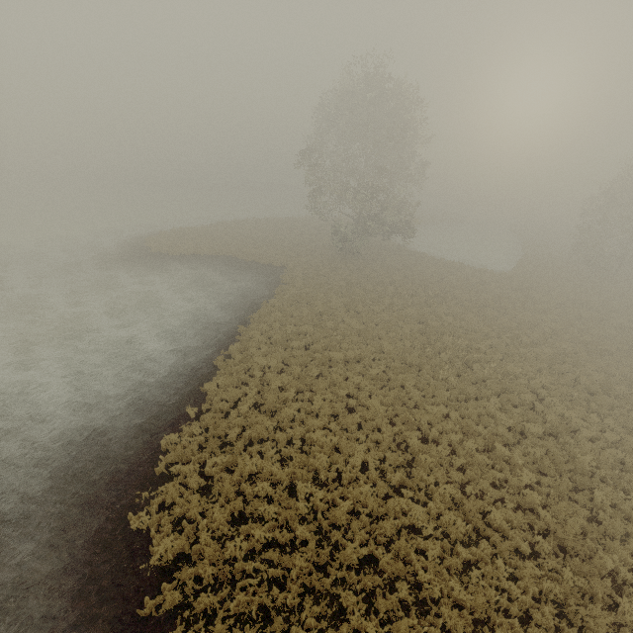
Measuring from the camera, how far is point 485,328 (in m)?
22.0

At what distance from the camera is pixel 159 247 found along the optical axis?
108ft

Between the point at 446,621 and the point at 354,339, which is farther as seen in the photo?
the point at 354,339

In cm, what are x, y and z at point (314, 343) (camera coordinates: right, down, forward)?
(-15, 165, 1923)

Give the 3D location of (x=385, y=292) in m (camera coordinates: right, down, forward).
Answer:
(5.81, -2.05, 26.73)

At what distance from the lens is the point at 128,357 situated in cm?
1689

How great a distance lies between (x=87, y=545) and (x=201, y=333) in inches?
466

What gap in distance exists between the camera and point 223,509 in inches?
389

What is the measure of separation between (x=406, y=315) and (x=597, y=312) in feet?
57.3

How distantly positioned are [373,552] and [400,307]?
17.9 metres

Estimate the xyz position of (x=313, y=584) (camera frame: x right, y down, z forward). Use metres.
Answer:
(-0.09, 6.97, 8.25)

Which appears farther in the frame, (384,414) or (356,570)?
(384,414)

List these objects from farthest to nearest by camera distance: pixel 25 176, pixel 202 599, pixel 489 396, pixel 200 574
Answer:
pixel 25 176, pixel 489 396, pixel 200 574, pixel 202 599

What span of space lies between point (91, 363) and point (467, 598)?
18100mm

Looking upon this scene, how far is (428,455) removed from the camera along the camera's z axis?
40.6 ft

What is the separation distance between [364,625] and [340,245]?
30.1 m

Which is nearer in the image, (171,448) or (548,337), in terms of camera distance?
(171,448)

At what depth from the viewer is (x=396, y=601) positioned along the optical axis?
823cm

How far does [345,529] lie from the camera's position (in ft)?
32.4

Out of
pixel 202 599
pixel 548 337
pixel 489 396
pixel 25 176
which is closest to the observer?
pixel 202 599

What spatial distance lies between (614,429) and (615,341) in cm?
1116
